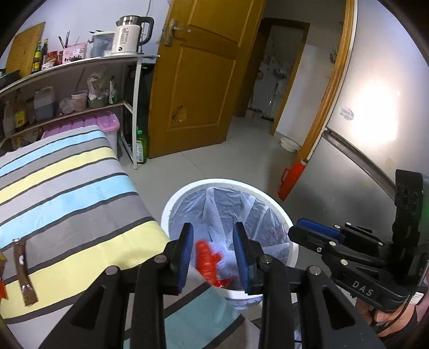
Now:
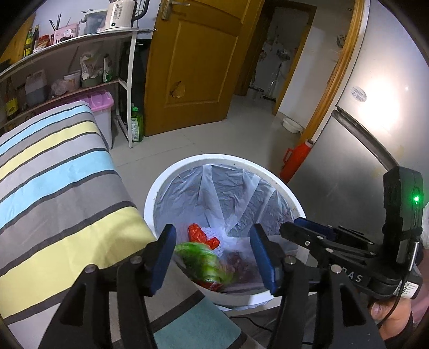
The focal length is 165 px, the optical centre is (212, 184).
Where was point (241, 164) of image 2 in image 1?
[239, 187]
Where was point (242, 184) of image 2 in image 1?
[240, 203]
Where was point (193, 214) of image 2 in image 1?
[198, 230]
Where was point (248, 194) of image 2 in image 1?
[245, 212]
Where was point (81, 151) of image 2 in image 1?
[105, 174]
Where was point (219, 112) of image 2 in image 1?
[219, 134]
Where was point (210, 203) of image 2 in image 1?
[212, 221]
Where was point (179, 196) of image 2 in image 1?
[186, 214]
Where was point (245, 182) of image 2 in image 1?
[242, 202]
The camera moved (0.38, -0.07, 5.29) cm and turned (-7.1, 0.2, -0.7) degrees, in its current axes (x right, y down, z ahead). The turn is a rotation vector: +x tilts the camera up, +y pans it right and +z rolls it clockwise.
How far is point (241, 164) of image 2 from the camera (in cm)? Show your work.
In image 1: (239, 187)
Lens distortion: small
Corrected for the turn = (239, 187) rotated by (7.1, -0.2, 0.7) degrees = (239, 167)
Shift in y = 167 − 164 = 3 px, too small to triangulate
Depth ≈ 29.8 cm
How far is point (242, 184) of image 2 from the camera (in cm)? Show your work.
In image 1: (240, 203)
Lens distortion: small
Corrected for the turn = (240, 203) rotated by (7.1, -0.2, 0.7) degrees = (239, 183)
Shift in x = 239 − 242 = -3 px, too small to triangulate
Depth ≈ 31.9 cm
